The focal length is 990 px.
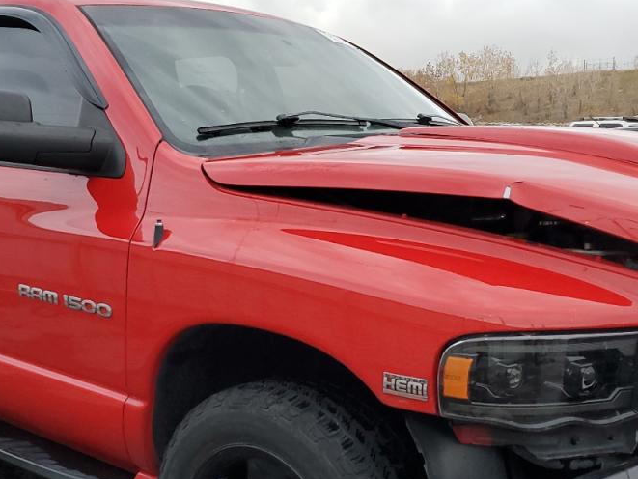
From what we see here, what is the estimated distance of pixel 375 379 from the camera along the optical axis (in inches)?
84.4

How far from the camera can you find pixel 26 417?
3.16 meters

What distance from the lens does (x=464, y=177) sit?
220 cm

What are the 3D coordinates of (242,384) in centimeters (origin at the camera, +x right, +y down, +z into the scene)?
(-20, 37, 252)

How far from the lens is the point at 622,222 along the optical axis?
6.81ft

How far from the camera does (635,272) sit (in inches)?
82.1

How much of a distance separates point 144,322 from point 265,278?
1.57 feet

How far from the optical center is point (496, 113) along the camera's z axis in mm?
74345

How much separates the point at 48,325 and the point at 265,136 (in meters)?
0.87

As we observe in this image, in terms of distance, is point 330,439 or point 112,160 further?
point 112,160

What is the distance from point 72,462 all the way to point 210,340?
0.76m

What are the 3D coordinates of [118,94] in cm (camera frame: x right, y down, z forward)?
(-59, -42, 289)

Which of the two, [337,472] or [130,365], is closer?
[337,472]

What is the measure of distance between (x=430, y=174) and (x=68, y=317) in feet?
4.03

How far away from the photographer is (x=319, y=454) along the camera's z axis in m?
2.20

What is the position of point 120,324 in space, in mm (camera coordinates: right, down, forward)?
(-551, 234, 2715)

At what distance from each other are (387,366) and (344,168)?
512mm

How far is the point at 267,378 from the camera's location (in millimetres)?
2556

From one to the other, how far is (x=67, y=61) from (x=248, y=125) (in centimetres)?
62

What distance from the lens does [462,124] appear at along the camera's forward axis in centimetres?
376
